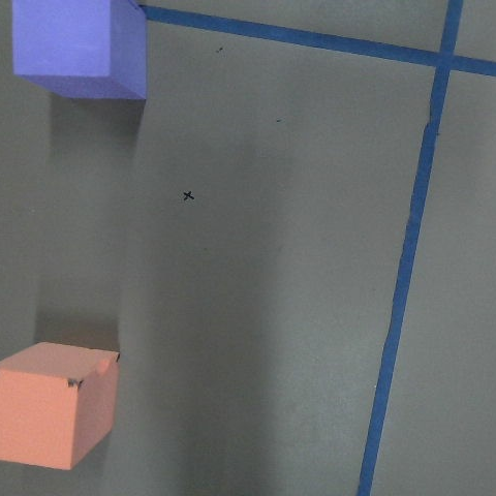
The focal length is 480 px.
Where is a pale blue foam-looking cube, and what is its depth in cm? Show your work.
Location: (81, 49)
Endpoints: (13, 49), (146, 49)
Span in the image = 146 - 13 = 133 px
Real span: about 8.2 cm
Distance from the camera = focal length * real span / span in the image = 480 * 8.2 / 133 = 29.6 cm
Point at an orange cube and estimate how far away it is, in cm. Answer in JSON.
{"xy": [52, 393], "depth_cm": 29.6}
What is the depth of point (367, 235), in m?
0.347
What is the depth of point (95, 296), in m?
0.353
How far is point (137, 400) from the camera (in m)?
0.359
